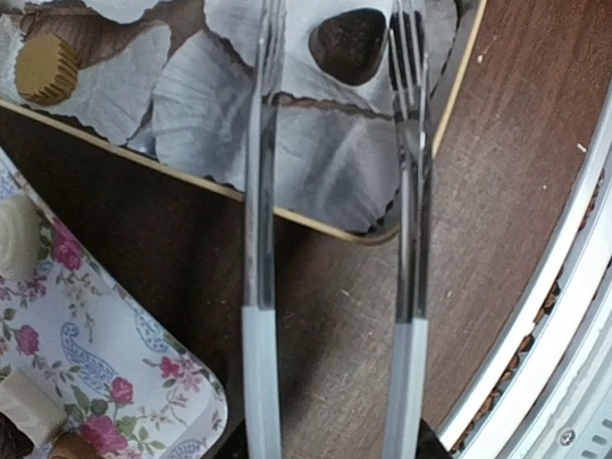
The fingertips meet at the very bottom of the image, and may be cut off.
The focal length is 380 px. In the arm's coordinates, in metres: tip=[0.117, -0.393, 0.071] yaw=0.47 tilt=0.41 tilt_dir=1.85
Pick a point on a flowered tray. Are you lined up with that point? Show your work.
Flowered tray: at (148, 403)
Spot straight below the gripper: (319, 362)
Gap right in the picture ≈ -0.077 m
Gap up in the picture ≈ -0.021 m
Picture right, in the arm's axes = (cos(yaw), sin(yaw)) = (cos(0.47), sin(0.47)) = (0.892, 0.453)
Picture up, in the arm's axes = (-sin(yaw), cos(yaw)) = (-0.453, 0.892)
Move = gap right · picture right + gap up · picture up = -0.077 · (0.892, 0.453) + (-0.021) · (-0.453, 0.892) = (-0.059, -0.054) m
Goal = tip + move = (0.117, -0.393) + (-0.059, -0.054) = (0.058, -0.447) m
Distance to move = √((-0.059)² + (-0.054)²) = 0.080 m
Lined up (within 0.02 m)? 0.080 ≥ 0.02, so no
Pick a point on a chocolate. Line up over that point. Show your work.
Chocolate: at (346, 43)
Spot straight below the gripper: (319, 362)
Gap right in the picture ≈ 0.007 m
Gap up in the picture ≈ 0.123 m
Picture right, in the arm's axes = (cos(yaw), sin(yaw)) = (cos(0.47), sin(0.47)) = (0.892, 0.453)
Picture up, in the arm's axes = (-sin(yaw), cos(yaw)) = (-0.453, 0.892)
Move = gap right · picture right + gap up · picture up = 0.007 · (0.892, 0.453) + 0.123 · (-0.453, 0.892) = (-0.049, 0.113) m
Goal = tip + move = (0.117, -0.393) + (-0.049, 0.113) = (0.068, -0.280) m
Distance to move = √((-0.049)² + 0.113²) = 0.123 m
Lined up already (within 0.02 m)? 0.123 ≥ 0.02, so no
